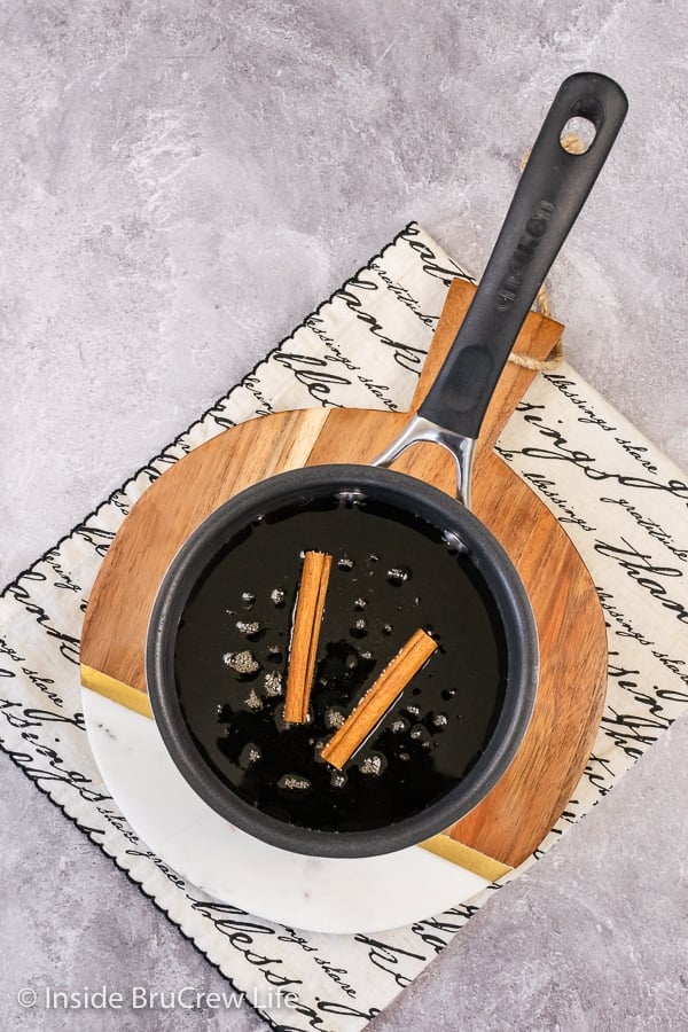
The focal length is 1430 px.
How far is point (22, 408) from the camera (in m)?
0.797
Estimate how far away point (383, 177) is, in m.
0.801
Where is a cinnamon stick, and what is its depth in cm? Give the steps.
Pixel: (305, 634)
Endpoints: (294, 721), (319, 552)
Size in the image = sqrt((319 - 294)^2 + (721 - 552)^2) = 171 px
Real size: about 7.4 cm
Depth = focal length * real size / size in the image = 1430 * 7.4 / 171 = 61.9 cm
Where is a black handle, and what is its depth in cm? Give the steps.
Pixel: (525, 251)
Endpoints: (446, 427), (604, 76)
Size in the image = sqrt((604 - 446)^2 + (427 - 76)^2) = 385 px
Real size: about 16.6 cm
Depth = focal length * real size / size in the image = 1430 * 16.6 / 385 = 61.7 cm
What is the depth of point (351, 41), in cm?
80.4
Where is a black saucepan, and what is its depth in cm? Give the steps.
Pixel: (376, 589)
Endpoints: (262, 836), (606, 79)
Size in the image = sqrt((606 - 262)^2 + (836 - 79)^2) = 831 px
Real size: about 36.2 cm
Depth = focal length * real size / size in the image = 1430 * 36.2 / 831 = 62.3 cm
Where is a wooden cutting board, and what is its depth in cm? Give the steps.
Pixel: (430, 463)
Endpoints: (169, 473), (604, 688)
Size in the image = sqrt((604 - 169)^2 + (688 - 473)^2) = 485 px
Real size: about 22.8 cm
Depth = focal length * real size / size in the image = 1430 * 22.8 / 485 = 67.2 cm
